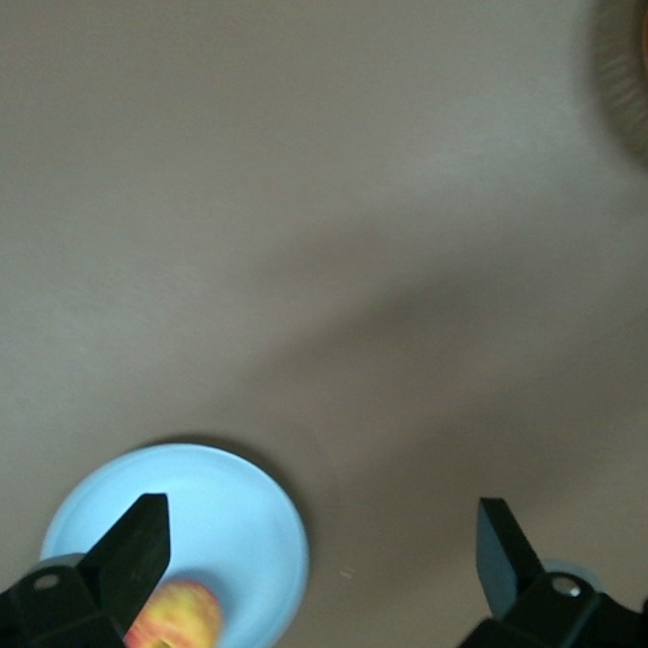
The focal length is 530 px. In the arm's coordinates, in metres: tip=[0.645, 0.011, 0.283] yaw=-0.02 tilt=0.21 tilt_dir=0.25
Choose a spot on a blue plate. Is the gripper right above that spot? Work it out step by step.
Blue plate: pixel (238, 533)
Going straight down, the gripper lands at: (280, 393)
Offset right in the image ≈ -0.038 m
Offset up in the image ≈ -0.117 m
Image right, in the arm's axes = (cos(yaw), sin(yaw)) = (cos(-0.02), sin(-0.02)) = (1.000, -0.020)
Image up, in the arm's axes = (-sin(yaw), cos(yaw)) = (0.020, 1.000)
Move = offset right · image right + offset up · image up = -0.038 · (1.000, -0.020) + (-0.117) · (0.020, 1.000) = (-0.040, -0.116) m
Goal = tip + move = (0.645, 0.011) + (-0.040, -0.116) = (0.605, -0.105) m
Distance to move = √((-0.040)² + (-0.116)²) = 0.123 m
Lined up (within 0.02 m)? 0.123 ≥ 0.02, so no
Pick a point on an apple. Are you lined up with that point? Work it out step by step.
Apple: pixel (181, 617)
Going straight down, the gripper lands at: (280, 393)
Offset right in the image ≈ -0.079 m
Offset up in the image ≈ -0.156 m
Image right, in the arm's axes = (cos(yaw), sin(yaw)) = (cos(-0.02), sin(-0.02)) = (1.000, -0.020)
Image up, in the arm's axes = (-sin(yaw), cos(yaw)) = (0.020, 1.000)
Move = offset right · image right + offset up · image up = -0.079 · (1.000, -0.020) + (-0.156) · (0.020, 1.000) = (-0.082, -0.154) m
Goal = tip + move = (0.645, 0.011) + (-0.082, -0.154) = (0.563, -0.143) m
Distance to move = √((-0.082)² + (-0.154)²) = 0.174 m
Lined up (within 0.02 m)? 0.174 ≥ 0.02, so no
